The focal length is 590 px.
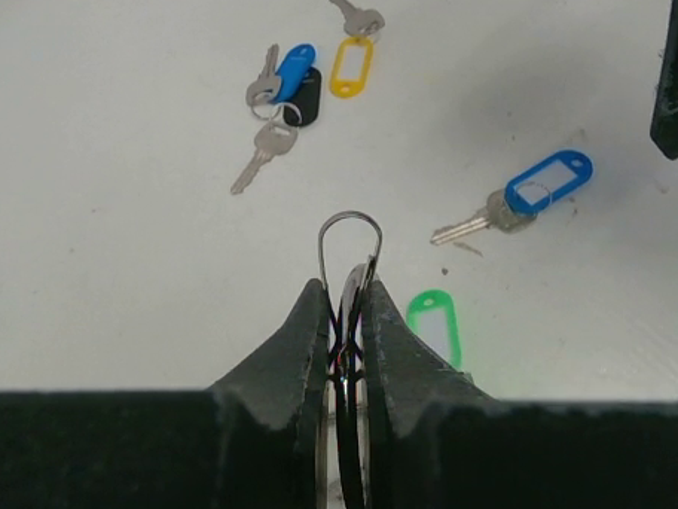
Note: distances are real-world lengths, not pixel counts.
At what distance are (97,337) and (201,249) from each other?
0.225 feet

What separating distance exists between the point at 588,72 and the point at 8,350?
0.349 meters

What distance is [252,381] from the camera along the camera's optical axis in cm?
8.3

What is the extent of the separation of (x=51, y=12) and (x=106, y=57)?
90mm

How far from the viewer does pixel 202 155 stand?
0.348 m

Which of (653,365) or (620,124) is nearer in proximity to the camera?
(653,365)

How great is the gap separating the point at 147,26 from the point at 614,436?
45.4 cm

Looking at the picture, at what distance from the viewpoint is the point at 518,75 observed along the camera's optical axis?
1.069ft

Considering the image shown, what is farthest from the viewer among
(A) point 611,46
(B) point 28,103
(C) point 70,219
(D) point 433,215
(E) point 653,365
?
(B) point 28,103

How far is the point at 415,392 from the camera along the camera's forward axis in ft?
0.259

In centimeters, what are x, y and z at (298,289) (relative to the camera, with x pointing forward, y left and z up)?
(29.2, 2.0, -1.7)

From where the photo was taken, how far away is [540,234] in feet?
0.911

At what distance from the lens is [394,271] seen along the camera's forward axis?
285mm

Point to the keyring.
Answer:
(350,238)

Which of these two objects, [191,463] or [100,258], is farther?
[100,258]

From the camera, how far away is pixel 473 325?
264 millimetres

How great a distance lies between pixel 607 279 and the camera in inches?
10.26

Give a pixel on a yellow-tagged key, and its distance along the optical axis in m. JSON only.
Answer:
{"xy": [351, 60], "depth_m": 0.358}

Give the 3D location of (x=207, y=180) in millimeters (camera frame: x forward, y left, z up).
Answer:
(338, 76, 43)
